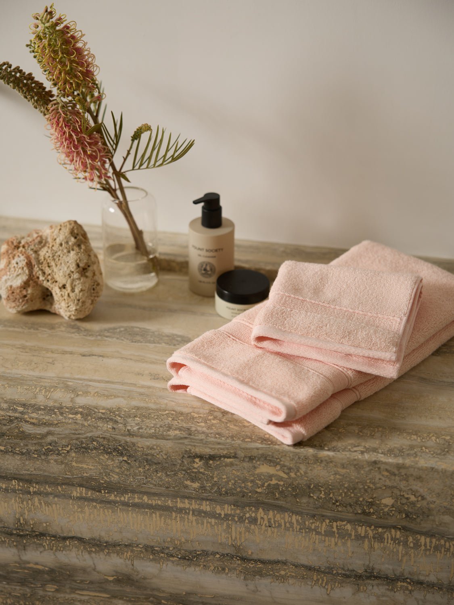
**Question:** How wide is the beige pump bottle from the gripper's point of view?
**Answer:** 0.07 metres

**Question:** Ignore everything else; how wide is the clear glass vase at 130,241?
**Answer:** 0.09 metres

**Question:** How broad is the small jar with black lid?
**Answer:** 0.09 metres

